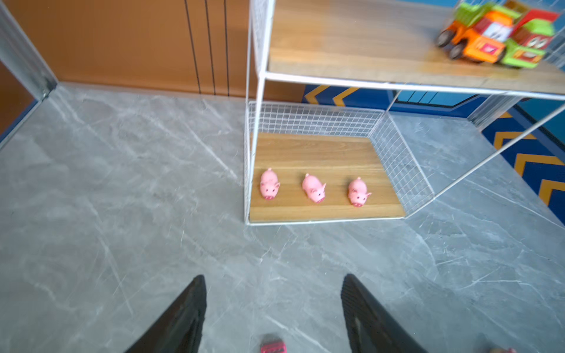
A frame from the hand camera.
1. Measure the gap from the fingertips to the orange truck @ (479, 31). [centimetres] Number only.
23.2
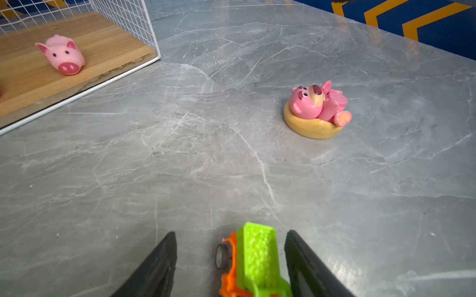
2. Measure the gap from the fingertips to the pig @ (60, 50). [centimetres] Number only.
25.2
